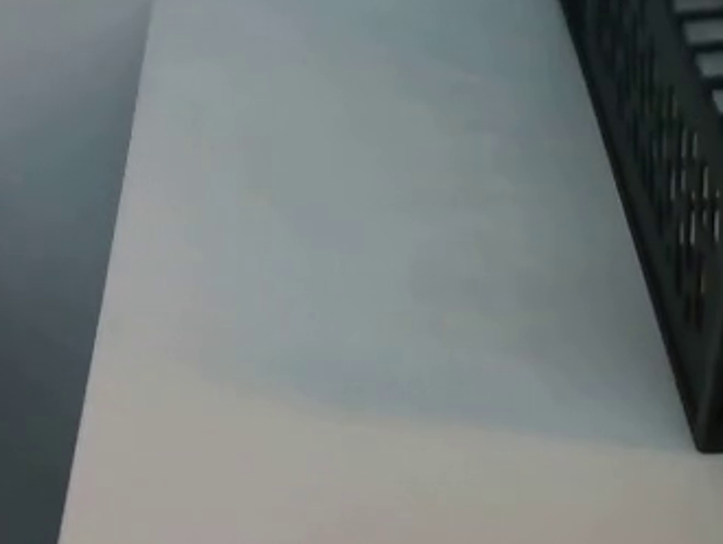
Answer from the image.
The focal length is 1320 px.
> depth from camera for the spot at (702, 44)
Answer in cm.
I'd say 56.8cm.
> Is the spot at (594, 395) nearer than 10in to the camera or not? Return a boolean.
false
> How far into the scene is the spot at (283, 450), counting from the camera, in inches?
Maybe 16.7in.
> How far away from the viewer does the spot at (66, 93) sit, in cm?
Roughly 64.7cm from the viewpoint.
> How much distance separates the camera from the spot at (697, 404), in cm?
About 40.9cm.
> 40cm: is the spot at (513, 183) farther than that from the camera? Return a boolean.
true
